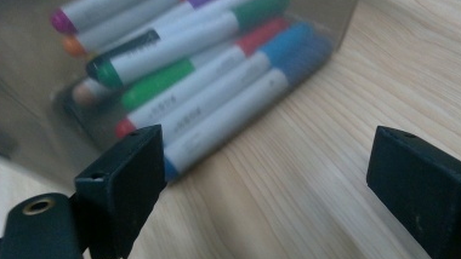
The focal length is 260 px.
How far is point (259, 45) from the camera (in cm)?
16.6
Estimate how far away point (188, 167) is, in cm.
14.0
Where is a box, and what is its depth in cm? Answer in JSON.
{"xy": [69, 136], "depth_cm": 16.5}
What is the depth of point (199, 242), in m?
0.117
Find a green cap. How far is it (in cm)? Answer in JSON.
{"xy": [153, 84], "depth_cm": 14.4}
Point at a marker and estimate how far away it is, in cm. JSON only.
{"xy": [144, 59], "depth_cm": 15.0}
